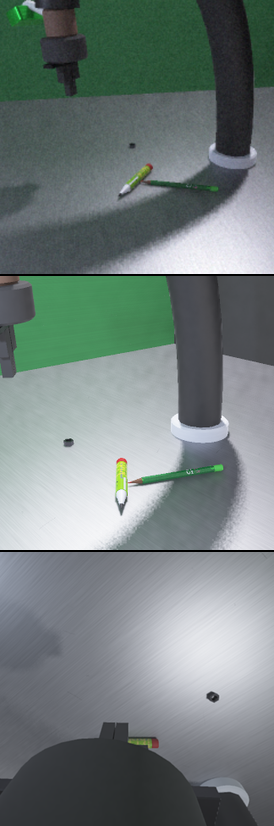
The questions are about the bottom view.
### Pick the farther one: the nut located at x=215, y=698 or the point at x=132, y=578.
nut located at x=215, y=698

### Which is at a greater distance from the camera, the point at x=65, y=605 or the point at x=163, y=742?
point at x=163, y=742

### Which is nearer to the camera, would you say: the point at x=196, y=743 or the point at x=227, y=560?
point at x=227, y=560

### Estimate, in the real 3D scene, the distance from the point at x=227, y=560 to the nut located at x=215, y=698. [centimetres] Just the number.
17.0

